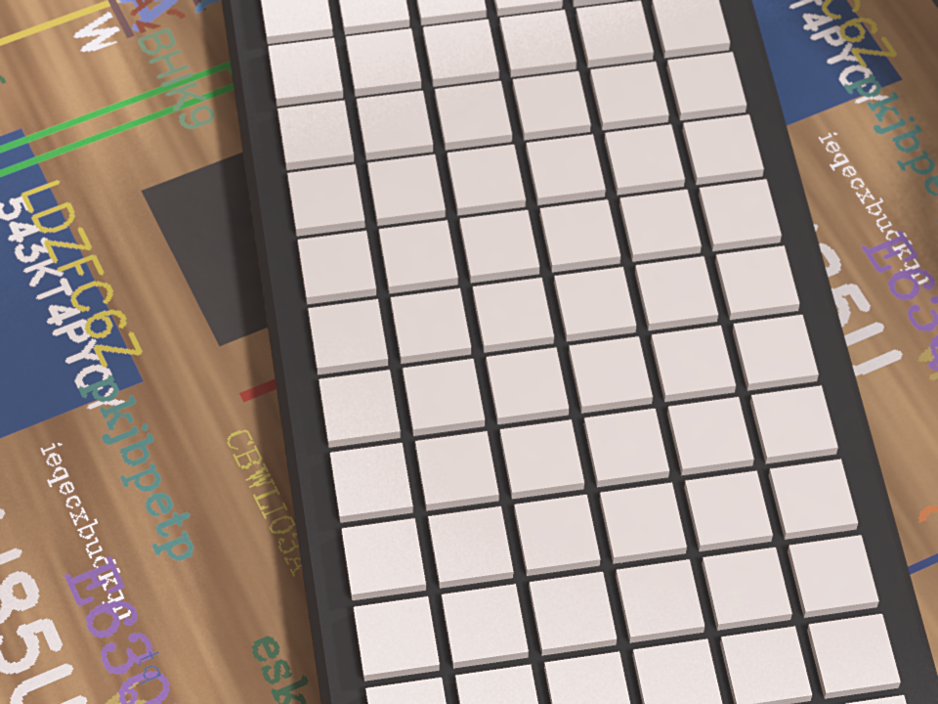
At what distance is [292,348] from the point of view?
59.5cm

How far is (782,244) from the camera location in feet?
2.002

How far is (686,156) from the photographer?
623 millimetres

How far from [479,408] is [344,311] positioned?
0.040 metres

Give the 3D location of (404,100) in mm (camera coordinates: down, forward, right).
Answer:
(-60, 627, -16)

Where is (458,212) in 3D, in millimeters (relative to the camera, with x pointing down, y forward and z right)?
(-33, 613, -2)

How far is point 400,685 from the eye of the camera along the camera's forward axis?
0.549 metres

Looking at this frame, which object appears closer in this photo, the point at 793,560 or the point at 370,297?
the point at 793,560

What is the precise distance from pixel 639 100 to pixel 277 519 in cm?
13.5

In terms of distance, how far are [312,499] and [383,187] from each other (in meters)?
0.082

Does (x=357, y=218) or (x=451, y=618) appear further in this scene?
(x=357, y=218)

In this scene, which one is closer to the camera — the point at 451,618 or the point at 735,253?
the point at 451,618

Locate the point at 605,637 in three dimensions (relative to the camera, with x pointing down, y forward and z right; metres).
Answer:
(0.060, 0.555, 0.029)

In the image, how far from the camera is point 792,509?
57.1 cm

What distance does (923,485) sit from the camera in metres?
0.594

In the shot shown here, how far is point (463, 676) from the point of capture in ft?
1.804

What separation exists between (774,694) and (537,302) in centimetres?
10.8

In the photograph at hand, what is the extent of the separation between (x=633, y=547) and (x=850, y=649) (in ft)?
0.168

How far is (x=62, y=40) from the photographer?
65.7 cm

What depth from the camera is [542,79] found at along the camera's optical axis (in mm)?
631

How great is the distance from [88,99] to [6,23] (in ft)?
0.106
